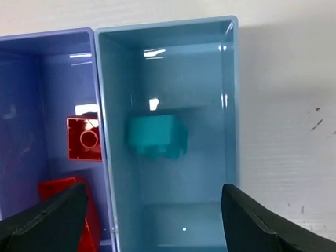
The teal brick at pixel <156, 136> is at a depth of 20.1 centimeters.
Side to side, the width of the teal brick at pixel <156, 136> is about 3.0 centimeters.
